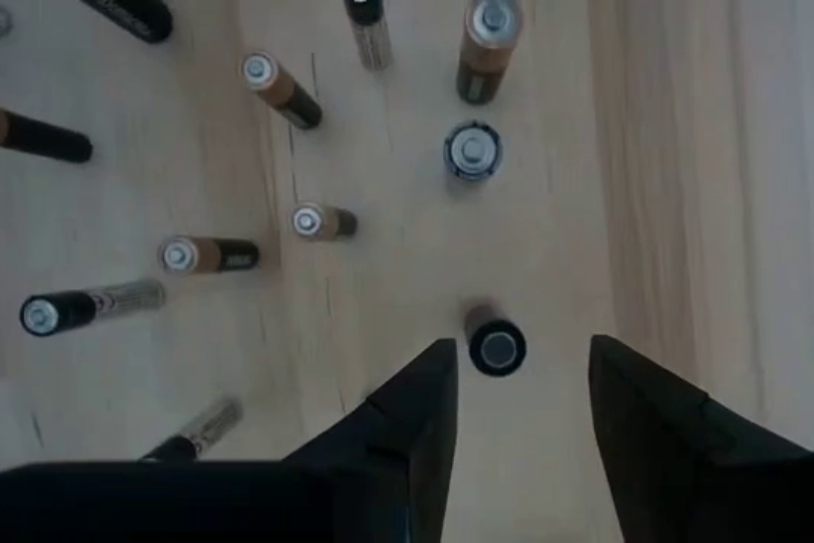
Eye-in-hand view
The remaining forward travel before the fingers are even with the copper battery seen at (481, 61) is 37mm.
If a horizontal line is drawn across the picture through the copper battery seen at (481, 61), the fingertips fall below it.
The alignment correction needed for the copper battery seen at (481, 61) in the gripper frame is 7mm to the left and 63mm up.
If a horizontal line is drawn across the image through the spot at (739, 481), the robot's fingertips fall above it.
